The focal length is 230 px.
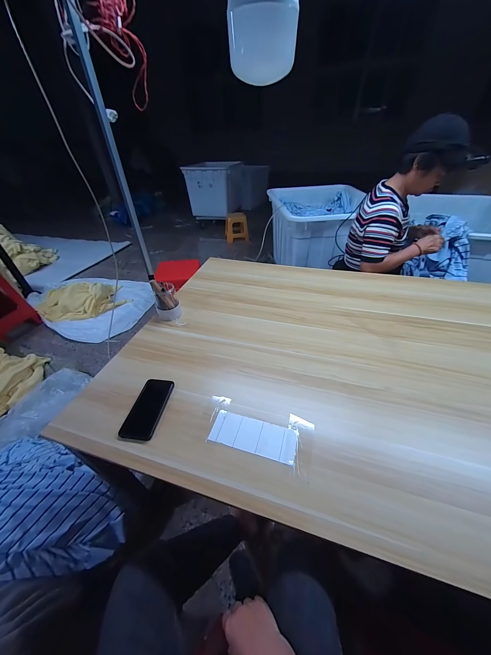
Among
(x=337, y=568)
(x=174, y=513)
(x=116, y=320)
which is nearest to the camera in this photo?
(x=337, y=568)

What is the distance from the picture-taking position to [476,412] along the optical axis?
0.539 m

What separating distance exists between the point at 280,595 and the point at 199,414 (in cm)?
33.8

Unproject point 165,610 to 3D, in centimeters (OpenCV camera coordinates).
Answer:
(-16.2, 57.4, 47.6)

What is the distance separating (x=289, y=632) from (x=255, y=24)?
0.972 m

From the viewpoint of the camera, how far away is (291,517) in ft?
1.391

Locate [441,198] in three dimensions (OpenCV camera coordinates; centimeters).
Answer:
(151.7, -100.2, 181.8)

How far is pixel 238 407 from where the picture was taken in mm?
576

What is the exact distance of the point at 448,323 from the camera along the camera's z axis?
79.2cm

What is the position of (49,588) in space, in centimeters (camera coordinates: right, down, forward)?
(-56.5, 75.2, 67.7)

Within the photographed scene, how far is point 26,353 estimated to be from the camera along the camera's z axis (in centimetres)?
162.6

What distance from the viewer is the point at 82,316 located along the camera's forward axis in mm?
1893

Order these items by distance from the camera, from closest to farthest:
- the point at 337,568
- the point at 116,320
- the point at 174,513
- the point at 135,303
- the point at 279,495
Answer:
1. the point at 279,495
2. the point at 337,568
3. the point at 174,513
4. the point at 116,320
5. the point at 135,303

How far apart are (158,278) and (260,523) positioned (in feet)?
4.619

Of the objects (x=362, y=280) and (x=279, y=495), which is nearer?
(x=279, y=495)

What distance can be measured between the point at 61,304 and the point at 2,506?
65.16 inches

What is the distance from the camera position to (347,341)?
0.753m

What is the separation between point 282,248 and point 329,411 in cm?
152.9

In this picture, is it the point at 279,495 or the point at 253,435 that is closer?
the point at 279,495

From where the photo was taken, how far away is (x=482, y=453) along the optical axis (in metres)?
0.474

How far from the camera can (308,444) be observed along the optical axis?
50.2 centimetres

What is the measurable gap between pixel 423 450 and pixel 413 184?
98.6cm
